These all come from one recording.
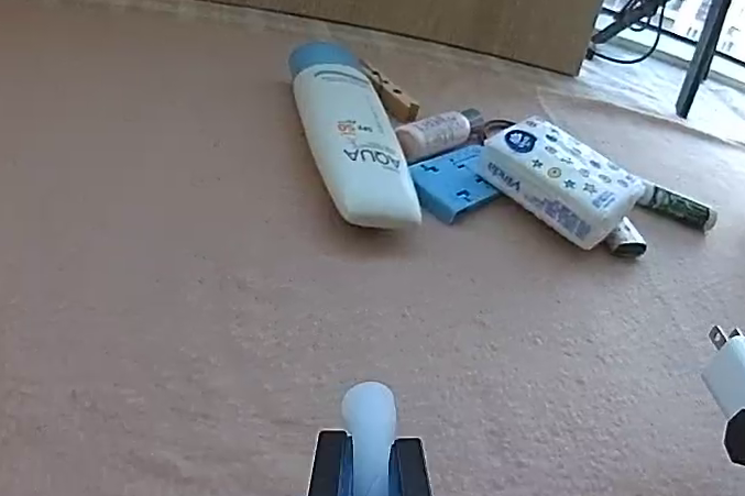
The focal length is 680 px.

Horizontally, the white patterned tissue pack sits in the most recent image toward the right.
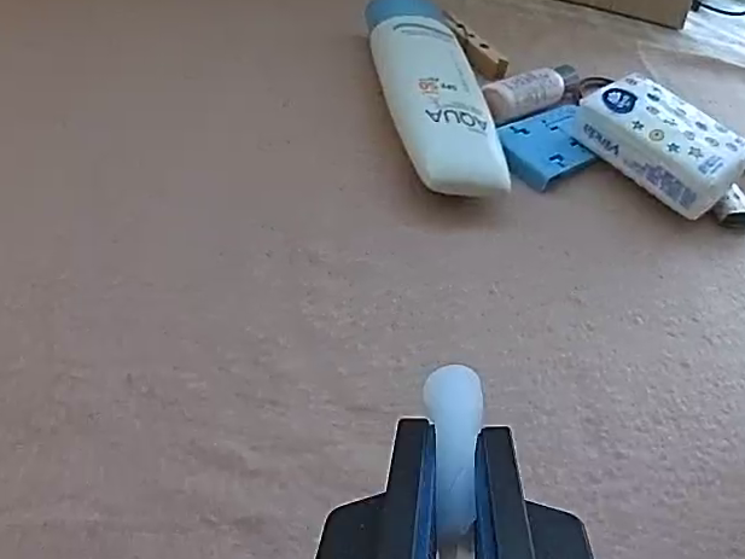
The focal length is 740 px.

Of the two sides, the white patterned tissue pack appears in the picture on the right.
